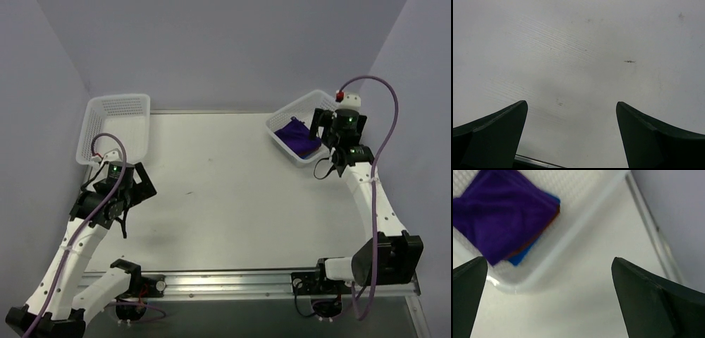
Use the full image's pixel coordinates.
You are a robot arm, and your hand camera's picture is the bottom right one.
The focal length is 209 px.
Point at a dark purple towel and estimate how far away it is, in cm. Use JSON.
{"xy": [499, 219], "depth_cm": 34.5}
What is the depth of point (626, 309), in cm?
11.8
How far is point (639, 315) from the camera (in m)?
0.10
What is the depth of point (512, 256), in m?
0.34
